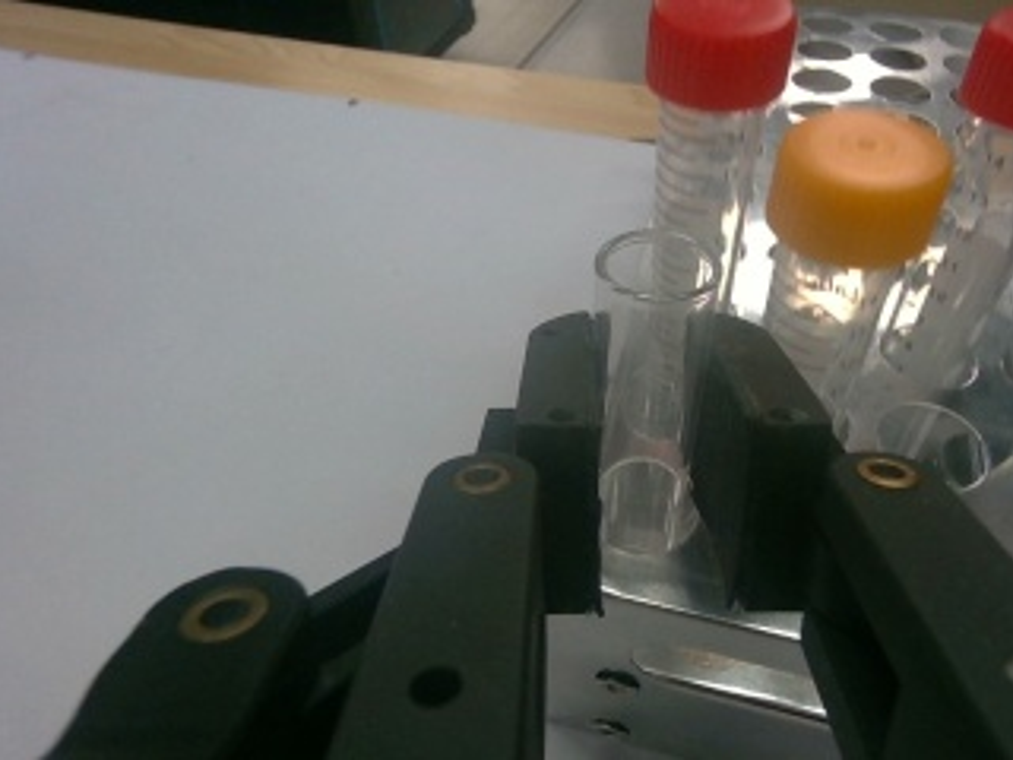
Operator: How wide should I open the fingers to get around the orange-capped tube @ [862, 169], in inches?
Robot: 0.6 in.
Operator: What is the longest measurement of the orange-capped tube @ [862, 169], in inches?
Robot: 1.3 in.
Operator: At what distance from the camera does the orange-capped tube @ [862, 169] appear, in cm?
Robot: 8.0 cm.
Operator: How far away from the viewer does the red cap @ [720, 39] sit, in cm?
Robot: 9.1 cm.
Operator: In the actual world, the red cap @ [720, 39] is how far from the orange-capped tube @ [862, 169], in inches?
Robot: 1.1 in.
